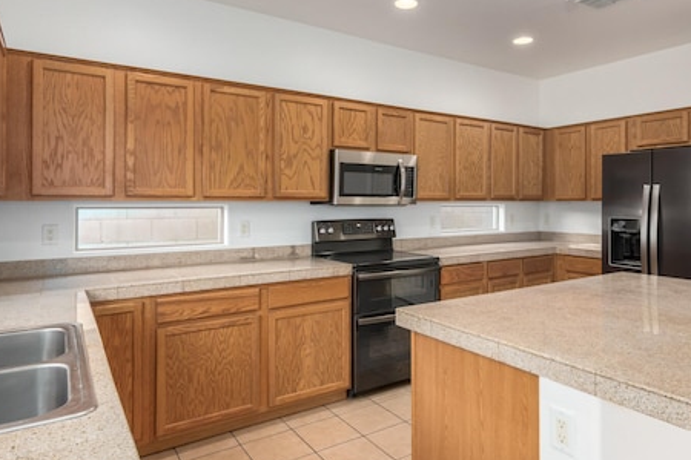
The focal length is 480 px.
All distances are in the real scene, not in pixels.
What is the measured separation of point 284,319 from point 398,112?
192 centimetres

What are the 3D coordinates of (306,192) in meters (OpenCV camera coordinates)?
(-0.28, -0.28, 3.49)

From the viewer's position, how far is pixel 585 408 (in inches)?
53.1

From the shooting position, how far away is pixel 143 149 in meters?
2.90

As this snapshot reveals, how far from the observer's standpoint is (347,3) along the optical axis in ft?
10.7

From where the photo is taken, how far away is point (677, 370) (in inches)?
48.2

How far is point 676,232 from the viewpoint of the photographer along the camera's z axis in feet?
10.9

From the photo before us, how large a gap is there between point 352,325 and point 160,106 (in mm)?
1879

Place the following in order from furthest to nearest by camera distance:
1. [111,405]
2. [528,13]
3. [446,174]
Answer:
1. [446,174]
2. [528,13]
3. [111,405]

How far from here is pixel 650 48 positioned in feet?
13.4

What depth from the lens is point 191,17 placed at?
3.26 meters

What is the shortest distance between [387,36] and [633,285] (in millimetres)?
2695

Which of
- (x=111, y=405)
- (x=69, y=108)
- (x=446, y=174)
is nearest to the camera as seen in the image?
(x=111, y=405)

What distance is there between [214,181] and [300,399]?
4.95ft

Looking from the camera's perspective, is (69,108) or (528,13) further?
(528,13)

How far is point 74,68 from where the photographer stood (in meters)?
2.69

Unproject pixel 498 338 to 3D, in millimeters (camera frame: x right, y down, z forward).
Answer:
(494, 344, 1549)

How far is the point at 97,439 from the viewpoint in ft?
3.40

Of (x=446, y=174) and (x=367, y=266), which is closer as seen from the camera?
(x=367, y=266)

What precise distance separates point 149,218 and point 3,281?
0.83 metres

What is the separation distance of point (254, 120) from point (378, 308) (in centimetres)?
157

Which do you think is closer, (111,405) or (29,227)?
(111,405)

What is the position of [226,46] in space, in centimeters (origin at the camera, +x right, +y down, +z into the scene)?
(-85, -132, 340)
